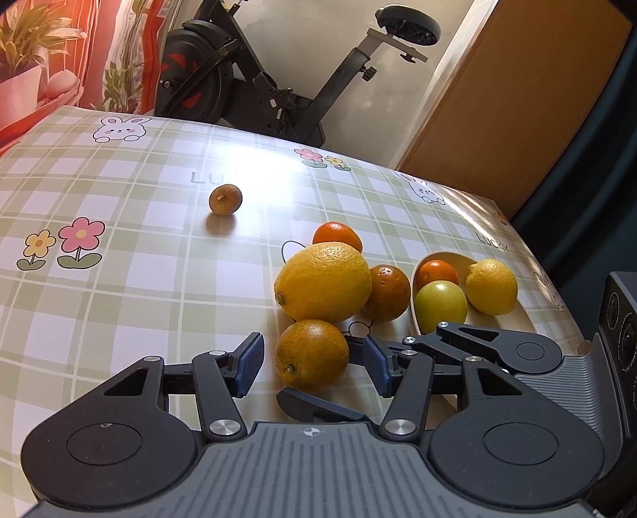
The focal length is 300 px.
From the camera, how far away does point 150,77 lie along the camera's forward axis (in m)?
0.746

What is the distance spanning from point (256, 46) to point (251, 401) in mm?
1347

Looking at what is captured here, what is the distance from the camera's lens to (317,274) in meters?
0.177

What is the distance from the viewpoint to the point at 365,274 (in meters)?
0.190

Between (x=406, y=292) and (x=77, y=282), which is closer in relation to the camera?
(x=77, y=282)

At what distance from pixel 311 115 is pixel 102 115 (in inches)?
29.24

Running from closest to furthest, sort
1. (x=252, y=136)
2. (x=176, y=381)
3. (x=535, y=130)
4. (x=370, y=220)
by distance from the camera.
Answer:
(x=176, y=381) → (x=370, y=220) → (x=252, y=136) → (x=535, y=130)

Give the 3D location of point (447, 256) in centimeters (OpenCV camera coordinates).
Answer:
(13.9, -1.4, 28.7)

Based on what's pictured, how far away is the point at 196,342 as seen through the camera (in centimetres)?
16.9

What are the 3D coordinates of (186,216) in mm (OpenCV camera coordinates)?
(-106, -45, 232)

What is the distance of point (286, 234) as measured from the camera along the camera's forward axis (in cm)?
26.1

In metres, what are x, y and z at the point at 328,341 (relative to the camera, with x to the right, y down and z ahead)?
(0.008, 0.038, 0.156)

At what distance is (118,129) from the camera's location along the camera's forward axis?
0.281 metres

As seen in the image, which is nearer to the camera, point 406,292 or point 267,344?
point 267,344

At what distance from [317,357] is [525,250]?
1.784 ft

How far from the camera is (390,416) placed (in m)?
0.064

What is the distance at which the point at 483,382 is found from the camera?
0.257 feet

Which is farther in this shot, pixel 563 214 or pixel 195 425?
pixel 563 214

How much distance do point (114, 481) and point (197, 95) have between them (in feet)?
3.878

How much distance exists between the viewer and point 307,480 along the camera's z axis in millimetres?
44

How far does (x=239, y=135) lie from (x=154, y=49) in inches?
30.41

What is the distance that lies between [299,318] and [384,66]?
123.6 cm

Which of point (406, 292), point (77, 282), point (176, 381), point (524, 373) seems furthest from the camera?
point (406, 292)
